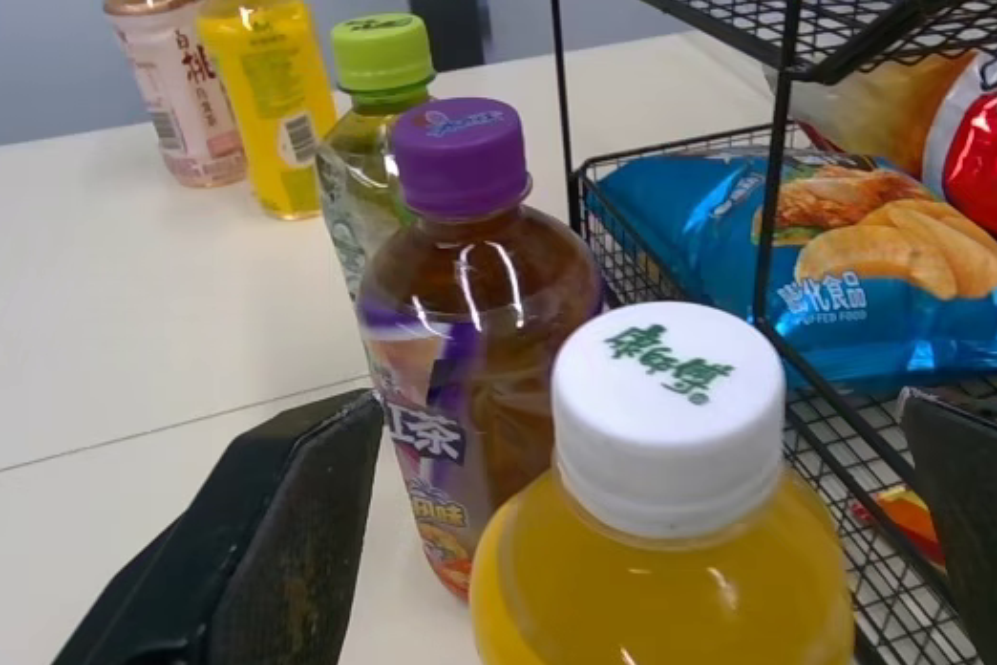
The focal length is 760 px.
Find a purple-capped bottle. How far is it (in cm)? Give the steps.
Location: (468, 321)
Endpoints: (372, 370), (598, 304)
Span in the image = sqrt((598 - 372)**2 + (370 - 304)**2) = 235 px
Actual span ~ 5.7 cm
Distance = focal length * actual span / span in the image = 760 * 5.7 / 235 = 18.4 cm
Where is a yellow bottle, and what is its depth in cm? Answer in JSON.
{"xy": [663, 629], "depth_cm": 10.0}
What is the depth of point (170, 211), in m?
0.472
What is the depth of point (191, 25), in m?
0.442
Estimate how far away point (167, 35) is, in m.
0.437
